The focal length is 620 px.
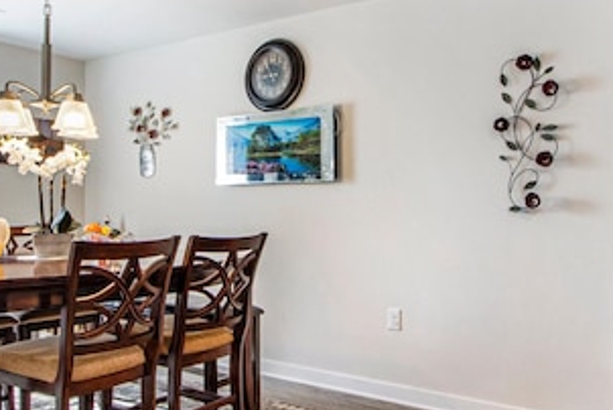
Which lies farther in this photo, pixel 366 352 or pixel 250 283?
pixel 366 352

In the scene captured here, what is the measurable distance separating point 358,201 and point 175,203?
1565 mm

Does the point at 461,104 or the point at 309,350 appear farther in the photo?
the point at 309,350

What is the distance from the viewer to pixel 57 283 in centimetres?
206

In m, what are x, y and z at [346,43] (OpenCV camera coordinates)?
(0.24, -1.00, 3.81)

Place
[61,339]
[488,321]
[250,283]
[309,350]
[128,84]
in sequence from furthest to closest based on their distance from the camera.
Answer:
[128,84]
[309,350]
[488,321]
[250,283]
[61,339]

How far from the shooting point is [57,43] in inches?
187

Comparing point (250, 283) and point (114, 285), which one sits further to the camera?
point (250, 283)

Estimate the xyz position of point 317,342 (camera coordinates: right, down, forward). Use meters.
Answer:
(0.07, 0.86, 3.95)

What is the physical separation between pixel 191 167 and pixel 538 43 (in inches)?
99.1

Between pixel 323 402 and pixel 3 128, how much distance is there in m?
2.21

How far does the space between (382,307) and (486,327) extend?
62 cm

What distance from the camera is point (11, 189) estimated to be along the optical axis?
4.78m

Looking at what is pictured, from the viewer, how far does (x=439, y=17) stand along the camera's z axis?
345 cm

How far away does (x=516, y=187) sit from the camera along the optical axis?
3217 millimetres

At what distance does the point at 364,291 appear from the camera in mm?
3758

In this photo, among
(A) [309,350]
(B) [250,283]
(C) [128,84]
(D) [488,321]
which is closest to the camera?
(B) [250,283]

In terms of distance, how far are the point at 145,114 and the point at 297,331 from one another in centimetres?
211

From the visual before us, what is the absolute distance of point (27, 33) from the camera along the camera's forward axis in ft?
14.8

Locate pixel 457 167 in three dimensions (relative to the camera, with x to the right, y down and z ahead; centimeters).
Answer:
(82, -21, 340)

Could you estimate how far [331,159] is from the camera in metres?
3.82

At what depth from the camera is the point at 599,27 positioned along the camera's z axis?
297 cm

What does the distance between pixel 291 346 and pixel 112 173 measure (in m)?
2.15
